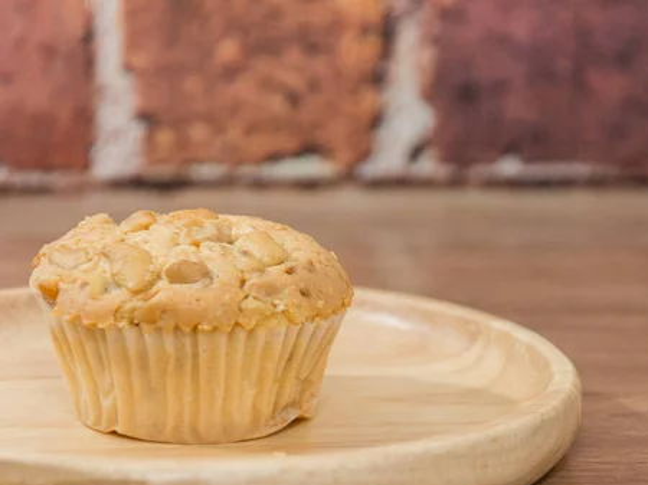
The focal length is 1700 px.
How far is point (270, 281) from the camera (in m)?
0.382
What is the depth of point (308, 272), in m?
0.391
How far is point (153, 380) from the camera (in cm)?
38.6
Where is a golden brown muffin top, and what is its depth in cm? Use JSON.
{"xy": [189, 272], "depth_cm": 37.5}
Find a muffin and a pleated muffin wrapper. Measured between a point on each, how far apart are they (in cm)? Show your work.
Muffin: at (192, 324), depth: about 37.3 cm
Pleated muffin wrapper: at (192, 377), depth: about 38.8 cm
Difference across the image: about 1.3 cm
Depth difference = 38.8 - 37.3 = 1.5 cm
Straight-line distance = sqrt(difference across the image^2 + depth difference^2) = sqrt(1.3^2 + 1.5^2) = 2.0 cm
